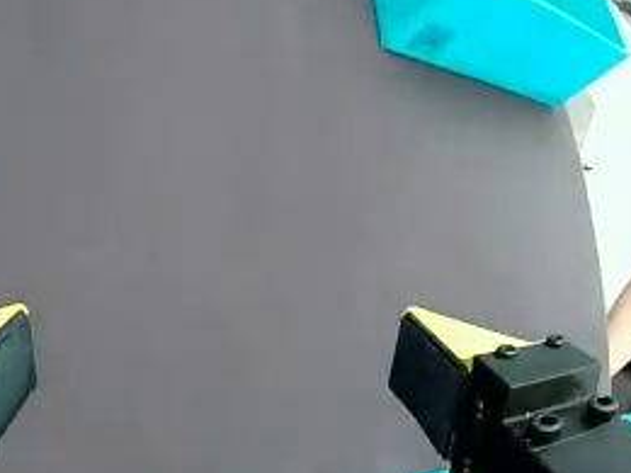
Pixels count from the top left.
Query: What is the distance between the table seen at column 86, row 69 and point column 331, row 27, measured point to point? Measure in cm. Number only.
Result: 24.7
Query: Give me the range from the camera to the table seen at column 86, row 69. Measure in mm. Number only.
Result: 345
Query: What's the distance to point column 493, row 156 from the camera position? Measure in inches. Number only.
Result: 21.3
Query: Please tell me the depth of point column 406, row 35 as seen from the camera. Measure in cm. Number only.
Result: 48.1
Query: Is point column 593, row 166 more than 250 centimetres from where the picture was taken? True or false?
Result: false
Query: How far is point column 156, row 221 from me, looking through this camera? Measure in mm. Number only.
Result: 346
